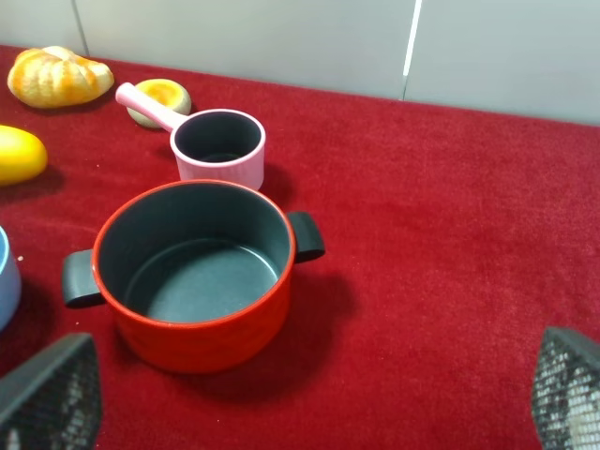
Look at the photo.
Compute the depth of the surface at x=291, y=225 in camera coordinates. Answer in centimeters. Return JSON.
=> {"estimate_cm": 42.2}
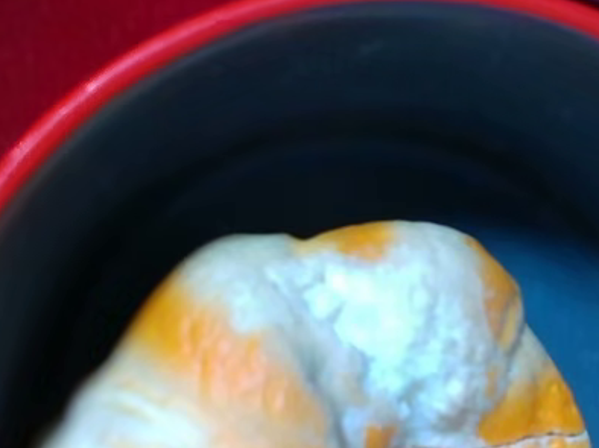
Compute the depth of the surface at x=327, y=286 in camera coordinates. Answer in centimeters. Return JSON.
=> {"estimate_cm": 16.2}
